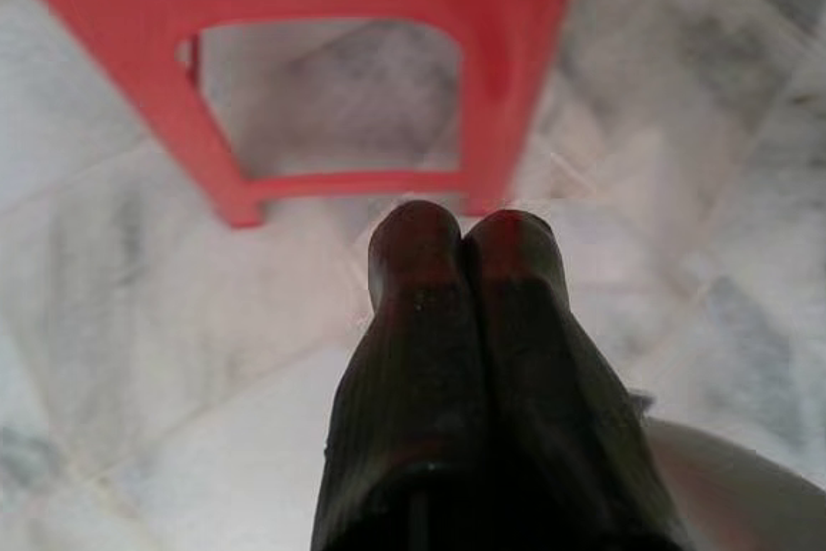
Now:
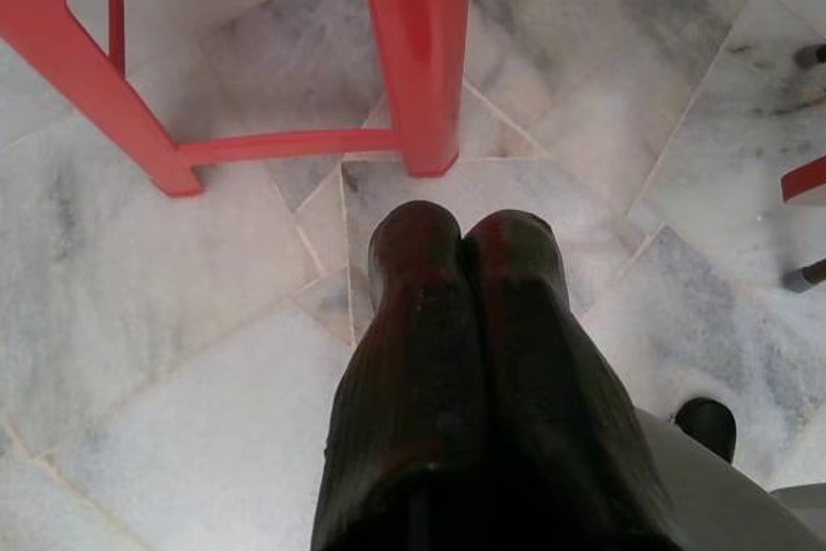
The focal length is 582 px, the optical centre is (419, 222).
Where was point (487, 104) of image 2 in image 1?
[544, 147]
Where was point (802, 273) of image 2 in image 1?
out of view
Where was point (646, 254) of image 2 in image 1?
[702, 303]
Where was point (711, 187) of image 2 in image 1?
[768, 237]
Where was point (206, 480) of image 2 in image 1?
[253, 511]
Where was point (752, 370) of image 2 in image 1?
[811, 427]
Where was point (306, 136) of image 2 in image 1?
[372, 175]
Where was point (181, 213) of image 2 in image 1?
[241, 244]
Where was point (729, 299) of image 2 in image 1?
[787, 352]
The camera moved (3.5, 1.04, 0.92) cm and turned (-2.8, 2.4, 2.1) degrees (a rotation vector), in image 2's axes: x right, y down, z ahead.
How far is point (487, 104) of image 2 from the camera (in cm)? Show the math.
Match in image 1: (544, 147)
Lens distortion: small
With the camera's turn undone = (544, 147) rotated by (2.8, -2.4, -2.1) degrees = (516, 115)
Disparity in x = 516 - 487 = 29 px
Pixels from centre = 516 - 419 = 97 px
Depth = (focal length * move right - pixels from centre * move ahead) / disparity = (582 * 3.5 - 97 * 0.92) / 29 = (2037 - 89.24) / 29 = 1947.76 / 29 = 67.2 cm
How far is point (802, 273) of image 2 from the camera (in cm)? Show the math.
Match in image 1: out of view, so can't triangulate
Depth ~ 64.2 cm
